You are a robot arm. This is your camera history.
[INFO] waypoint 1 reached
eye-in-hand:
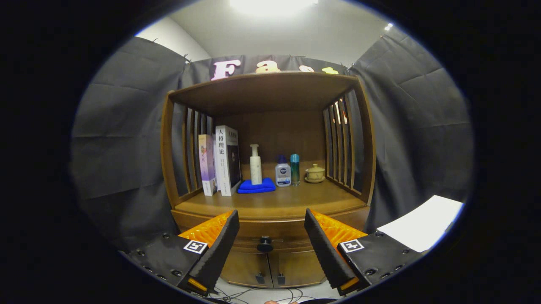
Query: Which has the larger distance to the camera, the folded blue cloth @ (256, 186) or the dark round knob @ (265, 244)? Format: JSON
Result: {"value": "folded blue cloth"}
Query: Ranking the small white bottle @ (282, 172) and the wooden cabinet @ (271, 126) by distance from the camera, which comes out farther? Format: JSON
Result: {"value": "wooden cabinet"}
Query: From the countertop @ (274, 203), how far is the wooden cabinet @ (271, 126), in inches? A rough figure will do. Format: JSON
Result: {"value_in": 16}
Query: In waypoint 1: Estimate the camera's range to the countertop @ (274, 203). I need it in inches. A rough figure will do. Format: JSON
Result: {"value_in": 15}
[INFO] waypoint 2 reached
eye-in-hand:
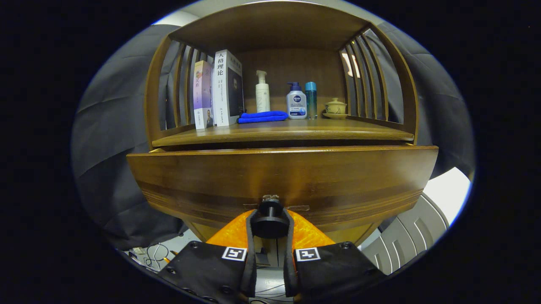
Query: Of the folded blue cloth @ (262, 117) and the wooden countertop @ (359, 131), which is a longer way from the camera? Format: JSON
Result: {"value": "folded blue cloth"}
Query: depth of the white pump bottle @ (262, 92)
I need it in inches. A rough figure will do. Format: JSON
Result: {"value_in": 15}
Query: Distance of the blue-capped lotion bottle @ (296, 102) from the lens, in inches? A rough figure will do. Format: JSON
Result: {"value_in": 15}
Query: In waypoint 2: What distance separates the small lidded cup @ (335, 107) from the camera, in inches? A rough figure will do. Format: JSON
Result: {"value_in": 15}
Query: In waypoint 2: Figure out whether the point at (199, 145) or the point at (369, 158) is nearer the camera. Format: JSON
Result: {"value": "point at (369, 158)"}
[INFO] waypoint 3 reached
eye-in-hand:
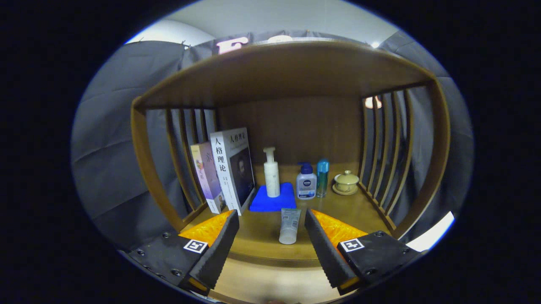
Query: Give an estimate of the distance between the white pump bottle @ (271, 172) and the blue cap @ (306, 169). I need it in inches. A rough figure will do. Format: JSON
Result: {"value_in": 4}
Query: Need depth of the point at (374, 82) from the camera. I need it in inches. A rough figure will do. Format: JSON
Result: {"value_in": 7}
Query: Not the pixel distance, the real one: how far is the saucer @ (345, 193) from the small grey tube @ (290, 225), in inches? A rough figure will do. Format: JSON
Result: {"value_in": 9}
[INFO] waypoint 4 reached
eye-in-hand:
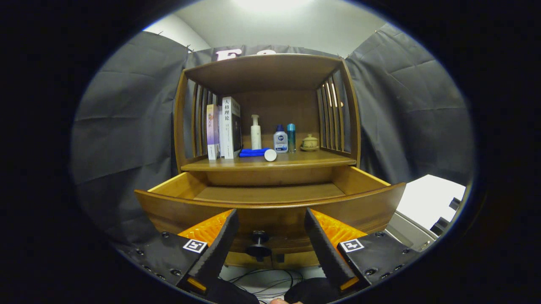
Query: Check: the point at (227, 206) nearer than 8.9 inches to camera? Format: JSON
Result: {"value": true}
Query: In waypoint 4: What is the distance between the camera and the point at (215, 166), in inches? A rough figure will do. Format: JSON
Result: {"value_in": 15}
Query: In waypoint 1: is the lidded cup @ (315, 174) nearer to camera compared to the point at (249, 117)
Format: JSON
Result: {"value": true}
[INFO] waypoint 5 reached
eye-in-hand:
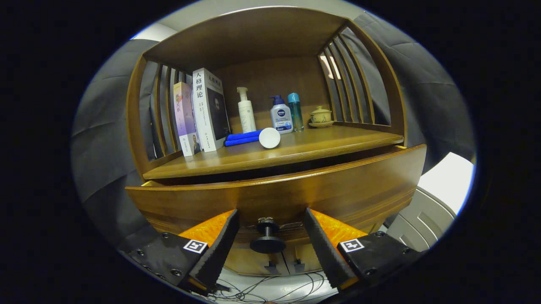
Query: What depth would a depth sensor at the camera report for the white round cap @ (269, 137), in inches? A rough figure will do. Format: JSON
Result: {"value_in": 9}
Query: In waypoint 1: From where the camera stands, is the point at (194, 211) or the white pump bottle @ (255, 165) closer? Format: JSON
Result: {"value": "point at (194, 211)"}
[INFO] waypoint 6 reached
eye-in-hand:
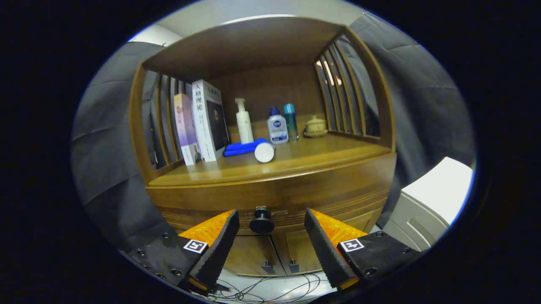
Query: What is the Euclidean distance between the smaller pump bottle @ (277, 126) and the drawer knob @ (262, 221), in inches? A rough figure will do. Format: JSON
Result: {"value_in": 13}
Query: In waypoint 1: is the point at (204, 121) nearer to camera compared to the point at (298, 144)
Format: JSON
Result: {"value": true}
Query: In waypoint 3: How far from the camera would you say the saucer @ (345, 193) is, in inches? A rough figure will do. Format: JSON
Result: {"value_in": 15}
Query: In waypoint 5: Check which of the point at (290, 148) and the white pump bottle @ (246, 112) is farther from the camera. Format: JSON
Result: {"value": "white pump bottle @ (246, 112)"}
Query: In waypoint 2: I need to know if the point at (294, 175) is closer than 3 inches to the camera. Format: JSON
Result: {"value": false}
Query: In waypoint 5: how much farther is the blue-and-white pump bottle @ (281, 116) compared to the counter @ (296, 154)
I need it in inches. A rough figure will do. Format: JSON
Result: {"value_in": 9}
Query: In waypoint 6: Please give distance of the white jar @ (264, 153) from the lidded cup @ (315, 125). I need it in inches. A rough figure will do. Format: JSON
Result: {"value_in": 11}
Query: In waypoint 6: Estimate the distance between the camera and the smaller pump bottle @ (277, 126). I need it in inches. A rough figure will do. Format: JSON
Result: {"value_in": 17}
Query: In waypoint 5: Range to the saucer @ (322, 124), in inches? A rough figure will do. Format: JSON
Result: {"value_in": 17}
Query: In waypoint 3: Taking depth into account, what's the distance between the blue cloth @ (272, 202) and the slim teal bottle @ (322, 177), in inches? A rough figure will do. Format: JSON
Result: {"value_in": 7}
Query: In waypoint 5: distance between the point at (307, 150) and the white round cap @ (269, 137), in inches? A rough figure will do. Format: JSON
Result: {"value_in": 3}
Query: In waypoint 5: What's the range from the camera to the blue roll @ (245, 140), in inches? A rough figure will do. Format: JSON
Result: {"value_in": 14}
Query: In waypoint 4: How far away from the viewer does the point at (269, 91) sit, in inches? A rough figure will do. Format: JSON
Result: {"value_in": 26}
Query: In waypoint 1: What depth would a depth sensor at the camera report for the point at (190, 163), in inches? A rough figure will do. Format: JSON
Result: {"value_in": 18}
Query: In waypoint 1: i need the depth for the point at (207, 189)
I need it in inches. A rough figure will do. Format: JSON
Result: {"value_in": 17}
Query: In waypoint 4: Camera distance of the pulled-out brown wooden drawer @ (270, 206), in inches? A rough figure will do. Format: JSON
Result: {"value_in": 6}
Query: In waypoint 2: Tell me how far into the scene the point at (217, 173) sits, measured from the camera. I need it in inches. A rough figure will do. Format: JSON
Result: {"value_in": 6}
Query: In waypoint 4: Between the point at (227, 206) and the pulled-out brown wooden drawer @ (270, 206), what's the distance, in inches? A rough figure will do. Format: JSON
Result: {"value_in": 2}
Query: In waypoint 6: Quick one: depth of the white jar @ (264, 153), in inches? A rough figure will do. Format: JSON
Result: {"value_in": 10}
